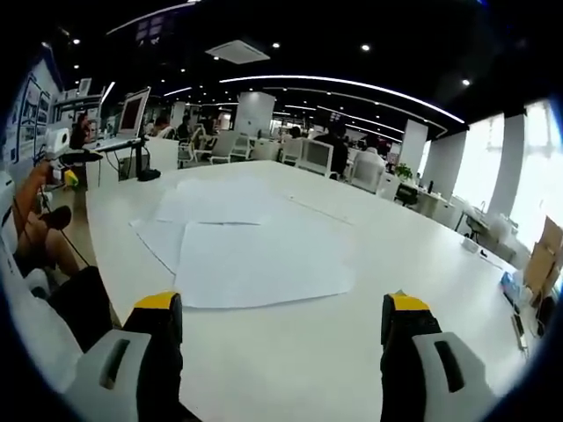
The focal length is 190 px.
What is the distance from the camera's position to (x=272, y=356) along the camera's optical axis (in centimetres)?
16.1

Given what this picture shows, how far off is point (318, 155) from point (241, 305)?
2237mm

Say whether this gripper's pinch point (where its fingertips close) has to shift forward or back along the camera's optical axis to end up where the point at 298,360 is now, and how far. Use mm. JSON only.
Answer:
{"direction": "forward", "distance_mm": 32}

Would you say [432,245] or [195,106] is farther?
[195,106]

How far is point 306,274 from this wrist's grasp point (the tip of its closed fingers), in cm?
18.3

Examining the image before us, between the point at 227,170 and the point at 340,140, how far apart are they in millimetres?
1751

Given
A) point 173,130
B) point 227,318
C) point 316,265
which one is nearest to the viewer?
point 227,318

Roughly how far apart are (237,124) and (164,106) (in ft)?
9.350

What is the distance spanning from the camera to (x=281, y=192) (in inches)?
26.37

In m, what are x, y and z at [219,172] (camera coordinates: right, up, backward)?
(-0.279, 0.182, -0.785)

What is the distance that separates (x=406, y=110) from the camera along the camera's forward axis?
3.638 metres

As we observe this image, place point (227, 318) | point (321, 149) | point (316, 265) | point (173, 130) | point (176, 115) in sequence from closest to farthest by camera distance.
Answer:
1. point (227, 318)
2. point (316, 265)
3. point (321, 149)
4. point (173, 130)
5. point (176, 115)

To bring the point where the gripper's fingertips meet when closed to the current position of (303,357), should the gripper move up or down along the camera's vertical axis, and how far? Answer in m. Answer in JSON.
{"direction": "down", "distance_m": 0.110}

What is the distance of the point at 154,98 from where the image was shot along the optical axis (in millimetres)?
4211

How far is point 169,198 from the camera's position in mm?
454

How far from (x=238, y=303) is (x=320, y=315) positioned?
11.4cm

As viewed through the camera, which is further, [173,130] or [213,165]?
[173,130]

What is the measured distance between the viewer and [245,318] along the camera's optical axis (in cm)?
20.3

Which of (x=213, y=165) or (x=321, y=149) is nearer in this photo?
(x=213, y=165)

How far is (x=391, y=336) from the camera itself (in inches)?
2.38

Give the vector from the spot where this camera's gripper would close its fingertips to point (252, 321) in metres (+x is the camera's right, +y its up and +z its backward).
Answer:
(-0.047, -0.080, -0.074)

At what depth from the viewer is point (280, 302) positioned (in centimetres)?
23.7

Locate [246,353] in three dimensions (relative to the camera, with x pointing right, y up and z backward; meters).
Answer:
(-0.039, -0.155, -0.158)

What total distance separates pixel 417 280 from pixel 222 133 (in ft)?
8.981

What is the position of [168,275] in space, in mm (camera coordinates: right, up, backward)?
(-171, -94, -230)

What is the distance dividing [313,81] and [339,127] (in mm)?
3564

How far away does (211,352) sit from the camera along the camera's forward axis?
0.149m
